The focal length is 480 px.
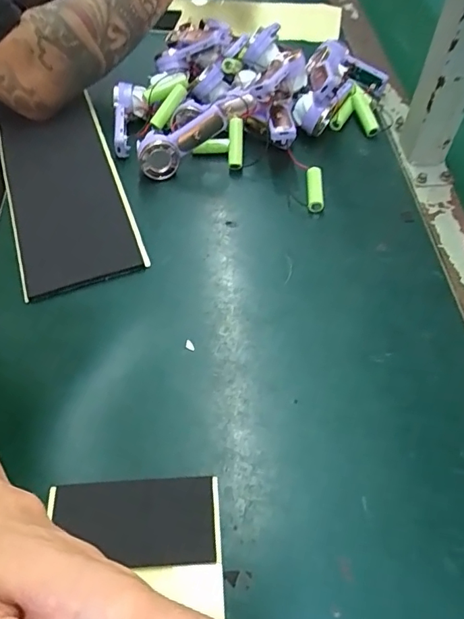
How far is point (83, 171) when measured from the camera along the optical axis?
0.495 m

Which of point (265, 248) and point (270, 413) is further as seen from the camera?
point (265, 248)

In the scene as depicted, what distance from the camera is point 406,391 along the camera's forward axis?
350 mm

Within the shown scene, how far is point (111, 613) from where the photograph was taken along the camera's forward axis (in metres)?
0.151

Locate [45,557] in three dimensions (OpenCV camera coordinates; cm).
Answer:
(-6.2, 8.3, 16.0)

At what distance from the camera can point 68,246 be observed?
0.465m

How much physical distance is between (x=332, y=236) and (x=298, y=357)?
0.450 feet

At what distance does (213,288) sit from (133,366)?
95 millimetres

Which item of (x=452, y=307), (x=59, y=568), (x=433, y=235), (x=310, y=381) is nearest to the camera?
(x=59, y=568)

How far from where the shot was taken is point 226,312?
0.391 meters

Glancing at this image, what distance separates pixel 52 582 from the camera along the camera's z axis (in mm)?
154

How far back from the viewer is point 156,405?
1.141 feet

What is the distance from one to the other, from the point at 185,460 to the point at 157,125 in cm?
34.2

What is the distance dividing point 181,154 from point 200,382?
0.237 m

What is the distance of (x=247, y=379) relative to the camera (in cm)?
35.7

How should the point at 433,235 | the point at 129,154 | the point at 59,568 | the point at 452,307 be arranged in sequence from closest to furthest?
the point at 59,568
the point at 452,307
the point at 433,235
the point at 129,154

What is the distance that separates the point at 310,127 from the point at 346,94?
5.9 cm

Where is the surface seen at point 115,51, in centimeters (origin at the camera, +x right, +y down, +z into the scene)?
(-12.7, -28.1, 52.2)

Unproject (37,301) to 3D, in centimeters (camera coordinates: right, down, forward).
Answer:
(-16.2, -0.7, 39.8)

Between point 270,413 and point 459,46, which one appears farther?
point 459,46

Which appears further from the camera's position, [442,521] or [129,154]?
[129,154]

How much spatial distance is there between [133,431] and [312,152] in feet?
1.101

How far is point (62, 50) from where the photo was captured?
0.474 metres
